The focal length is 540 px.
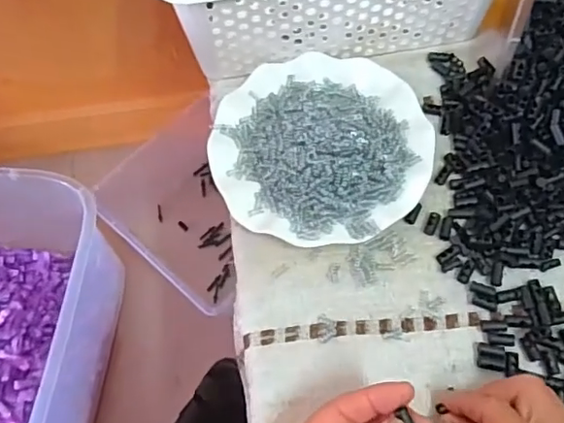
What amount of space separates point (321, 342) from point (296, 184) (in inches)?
4.83

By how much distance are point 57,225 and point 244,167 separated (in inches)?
26.63

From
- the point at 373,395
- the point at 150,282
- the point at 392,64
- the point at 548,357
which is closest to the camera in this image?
the point at 373,395

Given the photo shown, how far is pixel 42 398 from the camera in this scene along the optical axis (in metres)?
0.648

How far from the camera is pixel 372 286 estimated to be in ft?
1.374

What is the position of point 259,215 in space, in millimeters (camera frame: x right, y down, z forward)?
(-17, 3, 431)

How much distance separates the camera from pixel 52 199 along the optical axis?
0.991m

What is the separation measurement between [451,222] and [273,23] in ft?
0.730

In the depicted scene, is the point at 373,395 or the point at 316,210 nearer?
the point at 373,395

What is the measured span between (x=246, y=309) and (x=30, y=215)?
2.305ft

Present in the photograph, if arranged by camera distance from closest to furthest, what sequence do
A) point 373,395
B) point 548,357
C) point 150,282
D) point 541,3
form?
point 373,395 < point 548,357 < point 541,3 < point 150,282

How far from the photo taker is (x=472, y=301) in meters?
0.408

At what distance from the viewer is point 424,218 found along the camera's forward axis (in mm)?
438

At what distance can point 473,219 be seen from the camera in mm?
433

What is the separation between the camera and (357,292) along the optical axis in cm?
41.7

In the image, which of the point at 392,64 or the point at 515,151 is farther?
the point at 392,64

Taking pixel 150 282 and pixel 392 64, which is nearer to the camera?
pixel 392 64

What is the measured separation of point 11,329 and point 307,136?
2.116ft

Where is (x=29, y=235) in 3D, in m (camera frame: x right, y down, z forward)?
(-0.446, 0.041, 0.998)

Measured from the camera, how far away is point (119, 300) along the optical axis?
918mm

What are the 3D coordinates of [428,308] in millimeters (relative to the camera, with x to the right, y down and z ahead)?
(112, 73, 408)

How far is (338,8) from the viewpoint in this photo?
17.26 inches

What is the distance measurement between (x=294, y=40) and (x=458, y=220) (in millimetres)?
212
